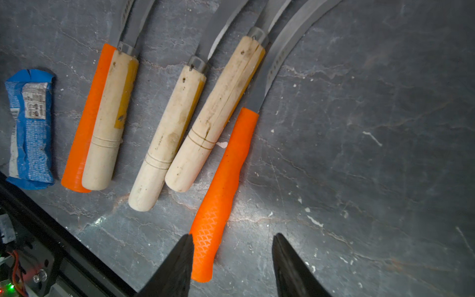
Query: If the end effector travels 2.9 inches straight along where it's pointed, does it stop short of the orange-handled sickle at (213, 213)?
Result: No
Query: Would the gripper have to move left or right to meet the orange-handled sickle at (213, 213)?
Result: left
